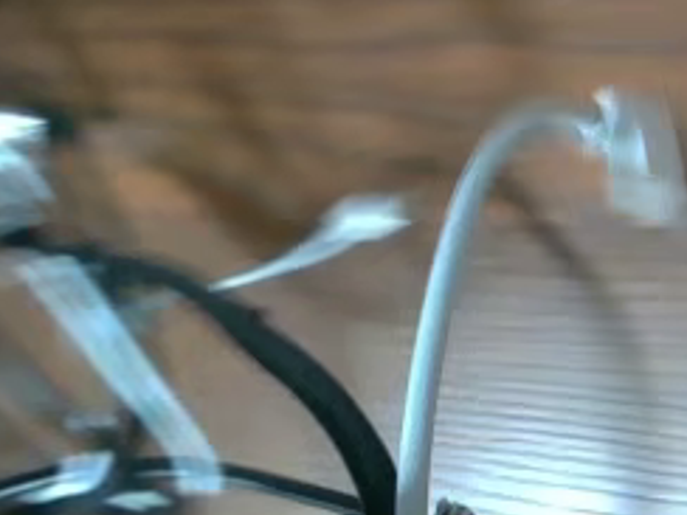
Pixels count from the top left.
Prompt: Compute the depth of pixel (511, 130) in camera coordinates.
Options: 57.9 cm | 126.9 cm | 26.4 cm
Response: 26.4 cm

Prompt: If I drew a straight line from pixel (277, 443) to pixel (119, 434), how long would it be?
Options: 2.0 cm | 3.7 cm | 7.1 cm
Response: 7.1 cm

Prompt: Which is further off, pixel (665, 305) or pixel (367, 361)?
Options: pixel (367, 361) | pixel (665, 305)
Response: pixel (367, 361)

